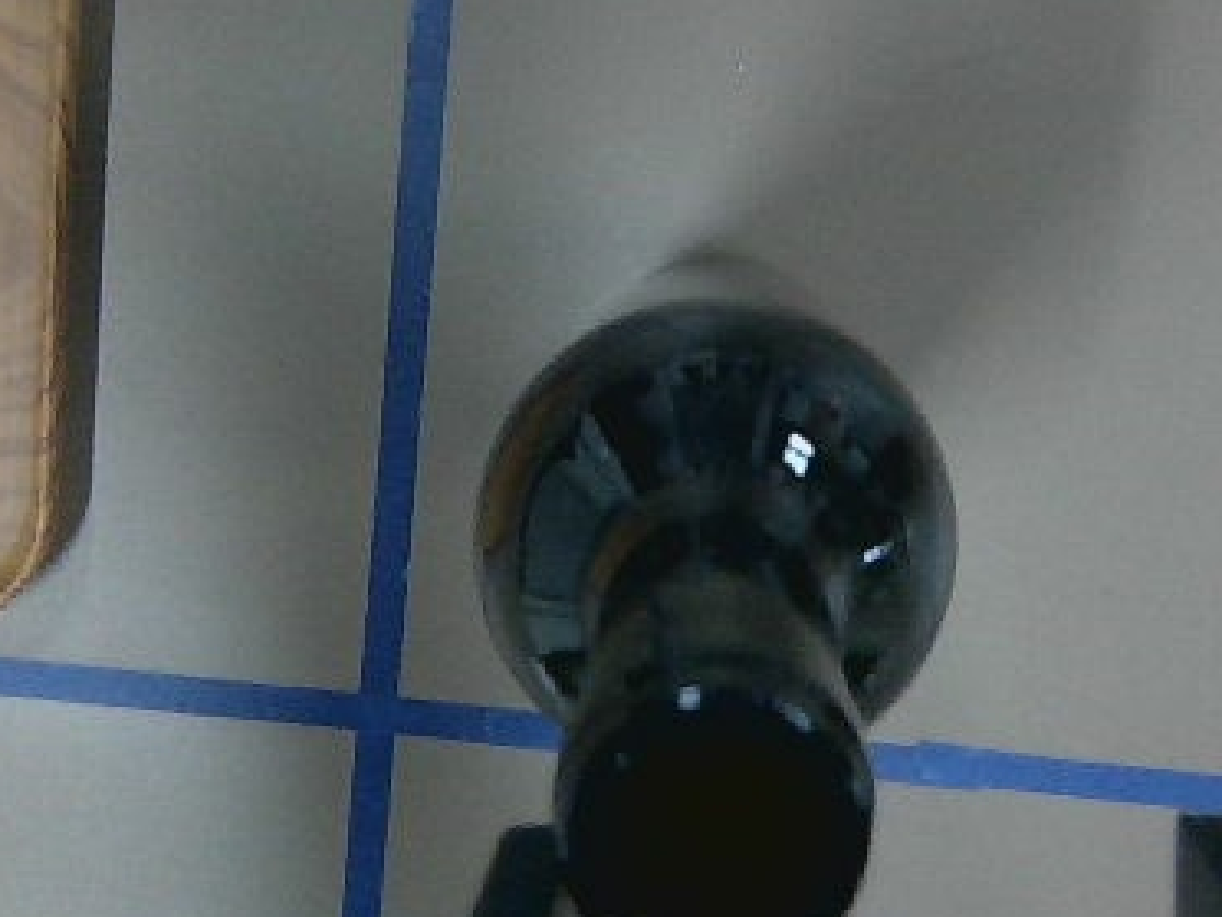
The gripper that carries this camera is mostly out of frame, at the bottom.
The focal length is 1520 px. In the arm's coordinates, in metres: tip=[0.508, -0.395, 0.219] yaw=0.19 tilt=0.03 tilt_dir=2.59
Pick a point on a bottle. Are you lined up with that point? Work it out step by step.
Bottle: at (717, 530)
Going straight down, the gripper lands at: (855, 714)
Gap right in the image ≈ -0.017 m
Gap up in the image ≈ 0.032 m
Image right, in the arm's axes = (cos(yaw), sin(yaw)) = (cos(0.19), sin(0.19)) = (0.982, 0.189)
Image up, in the arm's axes = (-sin(yaw), cos(yaw)) = (-0.189, 0.982)
Move = gap right * image right + gap up * image up = -0.017 * (0.982, 0.189) + 0.032 * (-0.189, 0.982) = (-0.023, 0.028) m
Target = tip + move = (0.508, -0.395) + (-0.023, 0.028) = (0.485, -0.367) m
Length of the move = sqrt((-0.023)^2 + 0.028^2) = 0.036 m
Lined up (within 0.02 m)? 0.036 >= 0.02, so no
